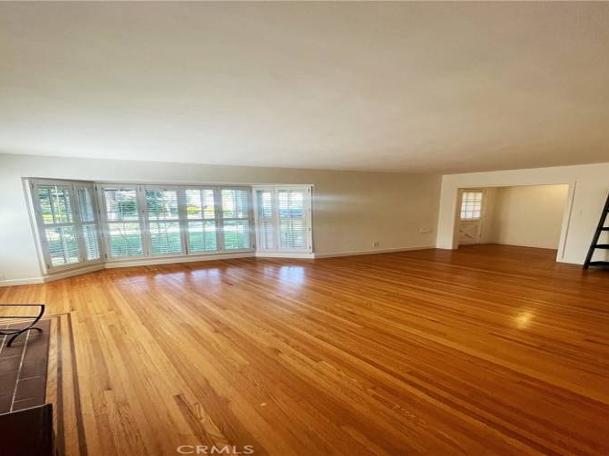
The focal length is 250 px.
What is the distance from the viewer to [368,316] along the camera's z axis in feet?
10.2

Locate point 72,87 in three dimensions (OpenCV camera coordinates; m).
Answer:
(-1.52, -0.92, 1.51)

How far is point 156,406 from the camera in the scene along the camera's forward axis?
1.63 metres

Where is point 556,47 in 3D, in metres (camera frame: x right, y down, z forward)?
(1.22, -0.88, 1.35)

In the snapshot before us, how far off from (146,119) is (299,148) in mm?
1976

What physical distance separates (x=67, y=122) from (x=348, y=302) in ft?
12.2

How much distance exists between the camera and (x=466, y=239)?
8.77m

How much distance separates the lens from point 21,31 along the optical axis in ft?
3.29

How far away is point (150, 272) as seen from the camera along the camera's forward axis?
4.85 m

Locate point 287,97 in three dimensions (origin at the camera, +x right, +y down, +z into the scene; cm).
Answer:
(-14, -95, 182)

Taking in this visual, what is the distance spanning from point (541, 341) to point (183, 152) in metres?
4.86

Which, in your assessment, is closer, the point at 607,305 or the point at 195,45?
the point at 195,45

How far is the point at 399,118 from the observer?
2.37 meters

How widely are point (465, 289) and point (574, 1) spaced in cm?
393

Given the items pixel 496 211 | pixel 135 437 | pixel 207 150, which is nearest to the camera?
pixel 135 437

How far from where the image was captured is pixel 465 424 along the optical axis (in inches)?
64.4

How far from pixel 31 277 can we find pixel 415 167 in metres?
7.77

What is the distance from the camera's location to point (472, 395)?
190 centimetres

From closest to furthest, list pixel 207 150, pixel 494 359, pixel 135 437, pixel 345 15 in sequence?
1. pixel 345 15
2. pixel 135 437
3. pixel 494 359
4. pixel 207 150

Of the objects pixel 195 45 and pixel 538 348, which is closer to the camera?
pixel 195 45

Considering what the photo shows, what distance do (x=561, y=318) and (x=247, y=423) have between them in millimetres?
3668

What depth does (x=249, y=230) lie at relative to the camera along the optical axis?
6.39 m

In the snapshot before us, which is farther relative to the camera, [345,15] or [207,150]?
[207,150]
